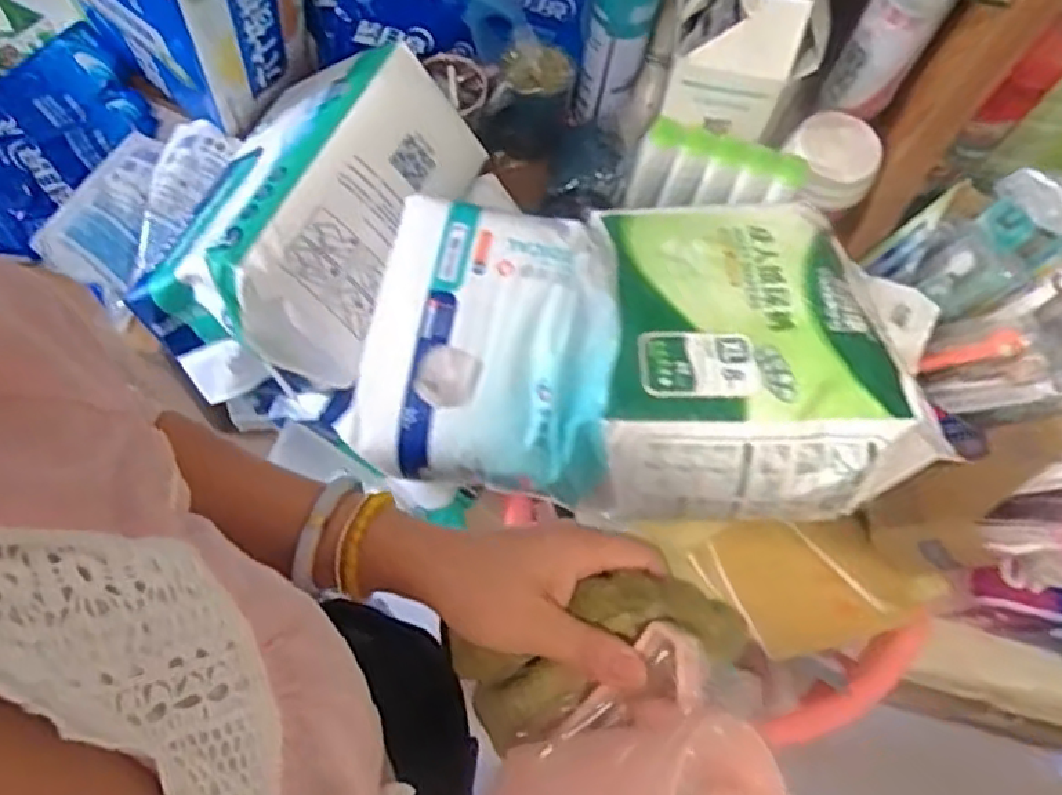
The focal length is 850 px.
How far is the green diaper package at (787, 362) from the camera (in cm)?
73.5
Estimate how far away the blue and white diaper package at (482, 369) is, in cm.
73.3
